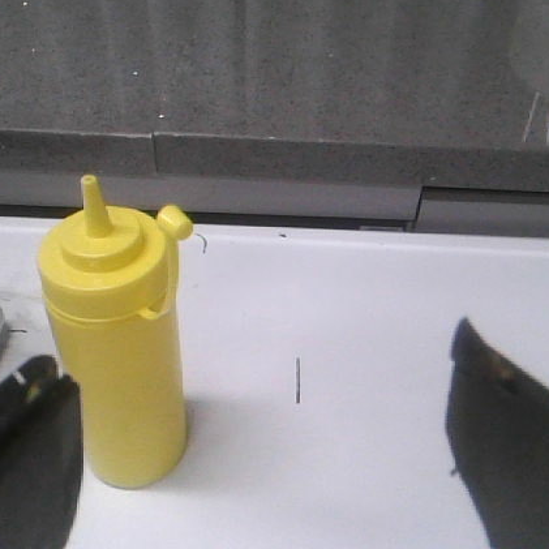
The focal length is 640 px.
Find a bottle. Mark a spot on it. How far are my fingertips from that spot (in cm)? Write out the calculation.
Where the fingertips would meet: at (262, 397), depth ≈ 11.7 cm
Bottle: at (110, 258), depth ≈ 28.1 cm
Ahead = object depth − fingertip depth = 28.1 − 11.7 = 16.4 cm
Right of the fingertips ≈ -6.3 cm
Down from the fingertips ≈ -1.5 cm
Distance = √(ahead² + right² + down²) = √(16.4² + (-6.3)² + (-1.5)²) = 17.6 cm
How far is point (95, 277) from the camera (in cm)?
28.2
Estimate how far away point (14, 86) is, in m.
0.569
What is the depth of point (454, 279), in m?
0.518
